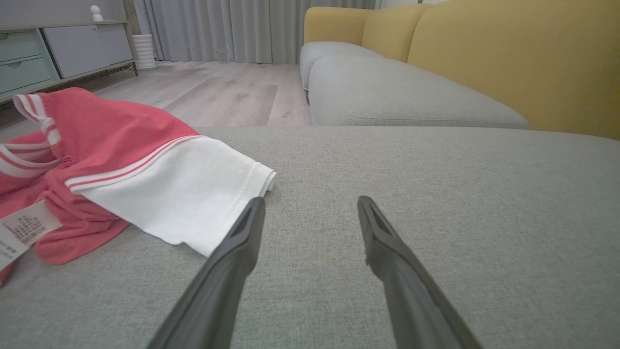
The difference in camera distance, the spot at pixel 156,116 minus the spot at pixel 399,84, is -50.2 cm.
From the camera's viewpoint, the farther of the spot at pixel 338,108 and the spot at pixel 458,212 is the spot at pixel 338,108.
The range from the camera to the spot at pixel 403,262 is 7.1 cm.
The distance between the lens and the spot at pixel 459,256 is 17.6 cm.
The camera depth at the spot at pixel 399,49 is 157.8 cm.
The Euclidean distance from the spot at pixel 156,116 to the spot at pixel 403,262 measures 27.4 cm.
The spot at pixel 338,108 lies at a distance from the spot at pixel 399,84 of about 24.8 cm.
